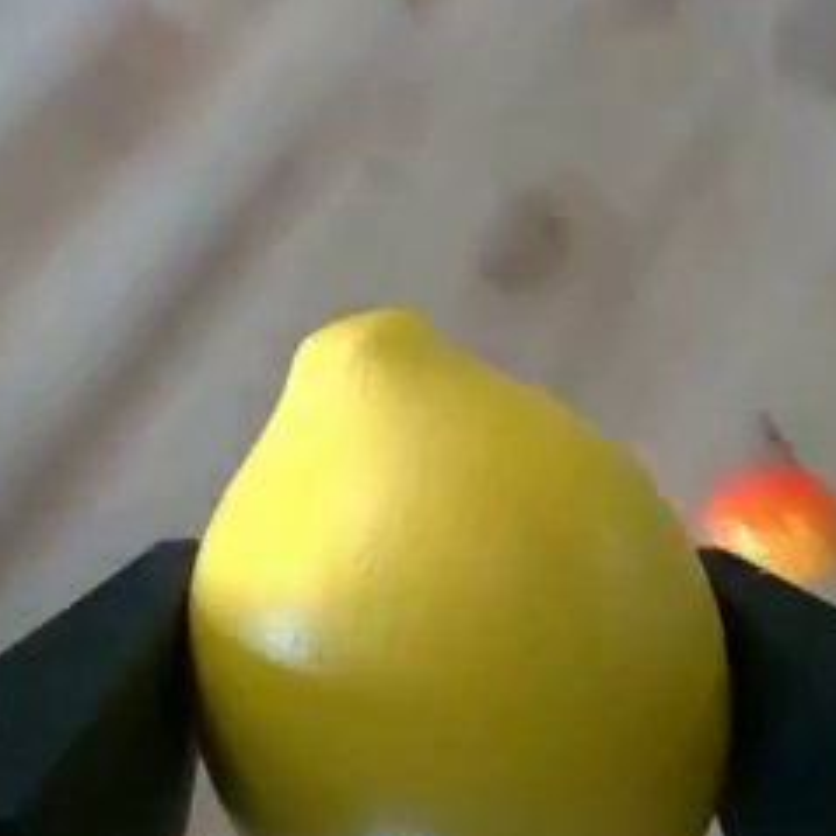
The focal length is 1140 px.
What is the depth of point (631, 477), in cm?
8.9
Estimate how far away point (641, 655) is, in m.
0.081
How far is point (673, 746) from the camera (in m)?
0.082
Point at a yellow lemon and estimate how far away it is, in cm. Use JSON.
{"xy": [456, 638], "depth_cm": 7.9}
